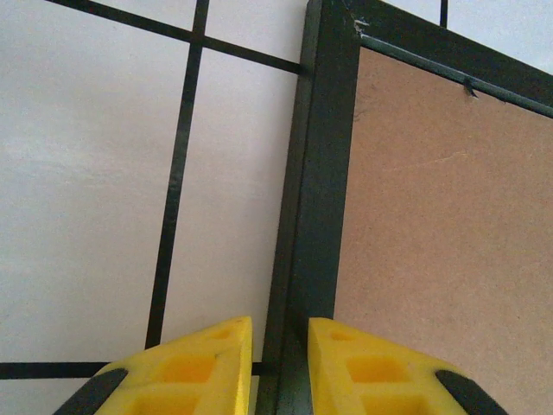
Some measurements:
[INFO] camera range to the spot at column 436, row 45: 0.126 m
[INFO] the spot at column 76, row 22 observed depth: 0.096 m
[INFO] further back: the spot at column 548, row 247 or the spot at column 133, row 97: the spot at column 548, row 247
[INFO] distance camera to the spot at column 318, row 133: 0.106 m
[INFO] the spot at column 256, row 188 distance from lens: 0.110 m
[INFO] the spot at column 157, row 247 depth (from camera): 0.098 m
